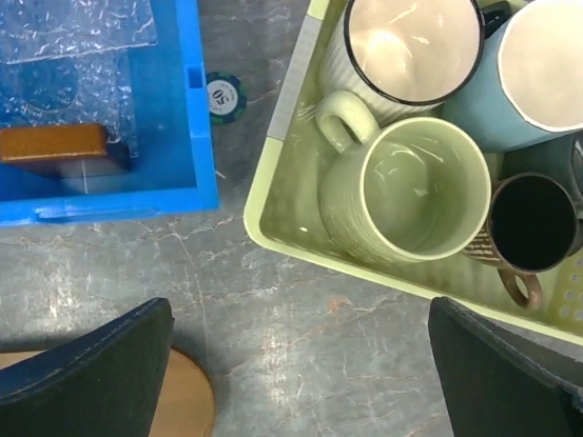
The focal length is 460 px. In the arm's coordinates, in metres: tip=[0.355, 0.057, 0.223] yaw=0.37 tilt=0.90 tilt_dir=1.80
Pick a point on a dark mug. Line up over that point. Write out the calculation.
Dark mug: at (535, 232)
Going straight down, the gripper lands at: (255, 274)
Error right in the image ≈ 0.195 m
Error up in the image ≈ 0.032 m
Image right, in the arm's axes = (cos(yaw), sin(yaw)) = (cos(0.37), sin(0.37)) = (0.932, 0.362)
Image up, in the arm's axes = (-sin(yaw), cos(yaw)) = (-0.362, 0.932)
Move = error right × image right + error up × image up = 0.195 × (0.932, 0.362) + 0.032 × (-0.362, 0.932) = (0.170, 0.100) m
Target = tip + move = (0.355, 0.057) + (0.170, 0.100) = (0.525, 0.157) m
Length of the move = √(0.170² + 0.100²) = 0.197 m
Lined up before moving (within 0.02 m)? 0.197 ≥ 0.02, so no
